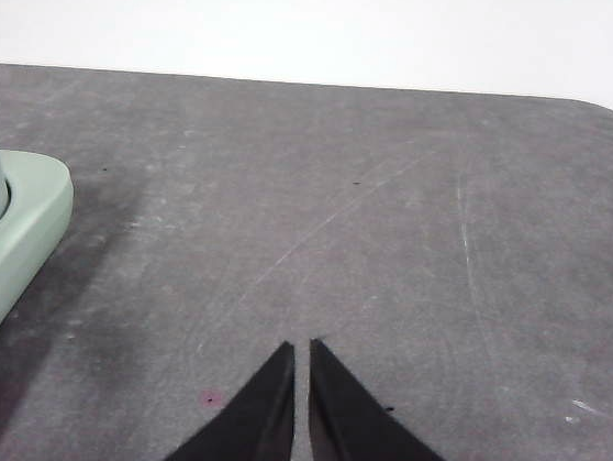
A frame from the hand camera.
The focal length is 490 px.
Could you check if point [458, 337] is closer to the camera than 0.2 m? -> No
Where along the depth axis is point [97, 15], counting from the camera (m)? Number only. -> 0.639
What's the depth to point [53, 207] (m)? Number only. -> 0.289
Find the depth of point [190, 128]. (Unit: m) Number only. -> 0.528
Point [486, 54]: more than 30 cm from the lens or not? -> Yes
